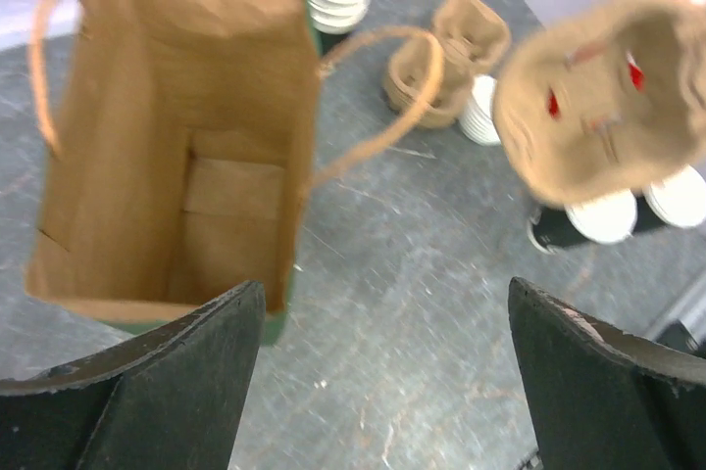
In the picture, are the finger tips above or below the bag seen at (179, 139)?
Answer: below
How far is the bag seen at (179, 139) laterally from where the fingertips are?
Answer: left by 201 millimetres
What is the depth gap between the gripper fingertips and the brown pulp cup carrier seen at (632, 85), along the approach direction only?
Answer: 136 millimetres
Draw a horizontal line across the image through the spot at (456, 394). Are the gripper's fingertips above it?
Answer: yep
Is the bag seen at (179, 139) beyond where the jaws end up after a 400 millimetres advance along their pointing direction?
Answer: nope
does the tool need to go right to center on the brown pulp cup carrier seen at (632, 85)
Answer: yep
